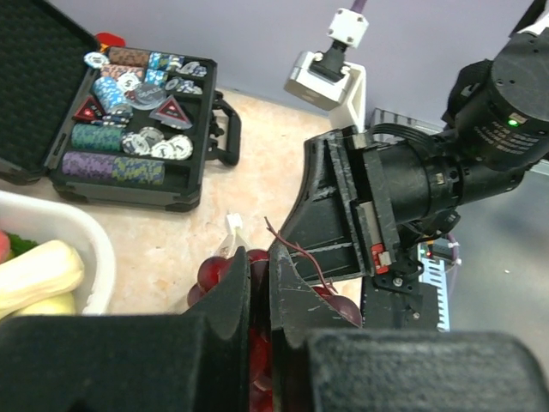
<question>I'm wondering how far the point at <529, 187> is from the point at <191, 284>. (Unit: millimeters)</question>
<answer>about 680mm</answer>
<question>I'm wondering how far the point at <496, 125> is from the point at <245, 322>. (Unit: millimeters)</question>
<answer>about 199mm</answer>
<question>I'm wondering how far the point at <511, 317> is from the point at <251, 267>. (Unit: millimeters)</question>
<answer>about 597mm</answer>
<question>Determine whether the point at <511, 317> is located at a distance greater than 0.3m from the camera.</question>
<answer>yes</answer>
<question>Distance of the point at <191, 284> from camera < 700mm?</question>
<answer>yes</answer>
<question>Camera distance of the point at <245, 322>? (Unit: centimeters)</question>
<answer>about 7.6cm</answer>
